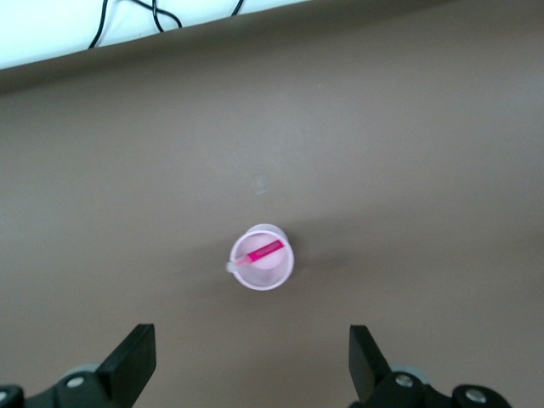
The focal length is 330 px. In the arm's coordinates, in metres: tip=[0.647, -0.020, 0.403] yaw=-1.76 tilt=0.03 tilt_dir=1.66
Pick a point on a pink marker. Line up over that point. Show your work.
Pink marker: at (273, 246)
Spot straight below the gripper: (274, 221)
Offset right in the picture ≈ -0.003 m
Offset up in the picture ≈ -0.034 m
Picture right, in the arm's axes = (cos(yaw), sin(yaw)) = (cos(-1.76), sin(-1.76)) = (-0.188, -0.982)
Picture up, in the arm's axes = (-sin(yaw), cos(yaw)) = (0.982, -0.188)
Move = offset right × picture right + offset up × picture up = -0.003 × (-0.188, -0.982) + (-0.034) × (0.982, -0.188) = (-0.033, 0.009) m
New position = tip + move = (0.647, -0.020) + (-0.033, 0.009) = (0.614, -0.011) m
Distance to move = √((-0.033)² + 0.009²) = 0.034 m
Lined up to begin with (within 0.02 m)? 0.034 ≥ 0.02, so no
